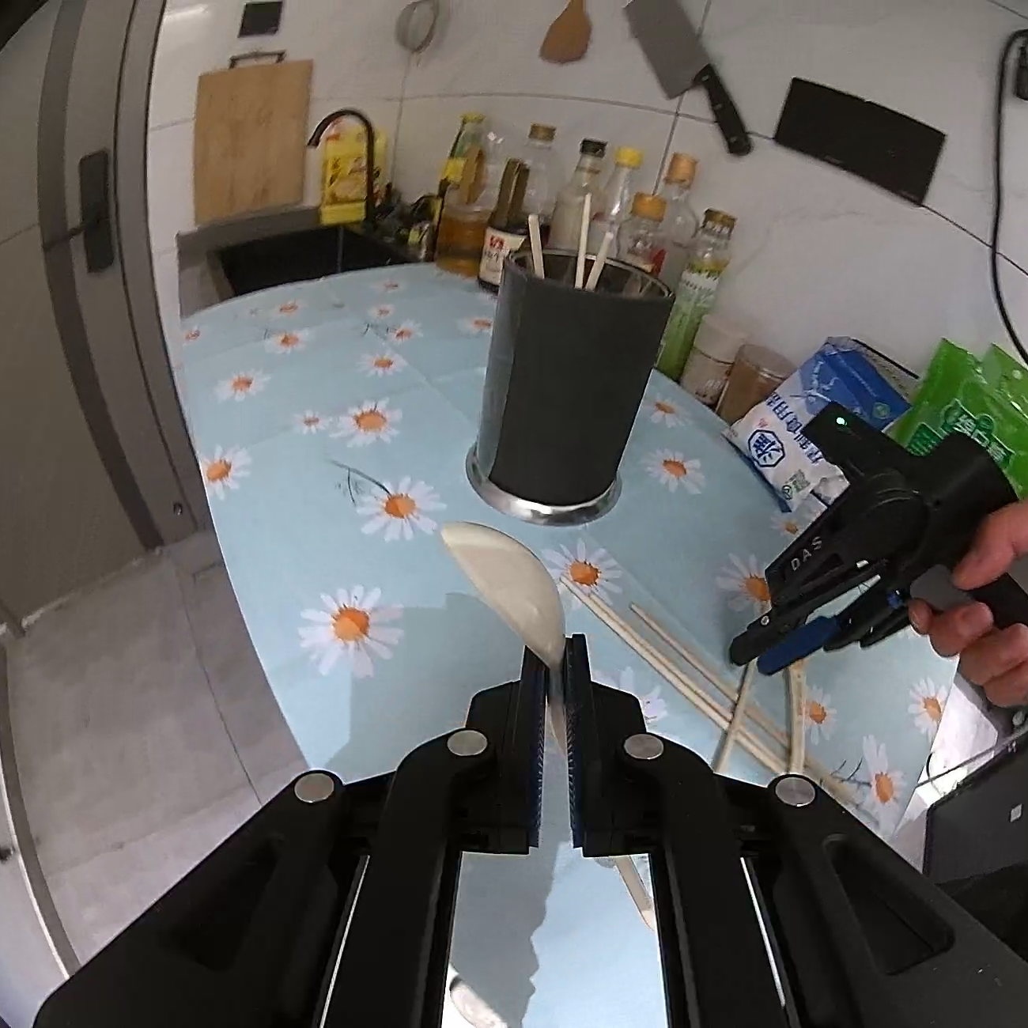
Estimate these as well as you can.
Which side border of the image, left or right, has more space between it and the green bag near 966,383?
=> left
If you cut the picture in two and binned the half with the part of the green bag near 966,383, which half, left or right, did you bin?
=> right
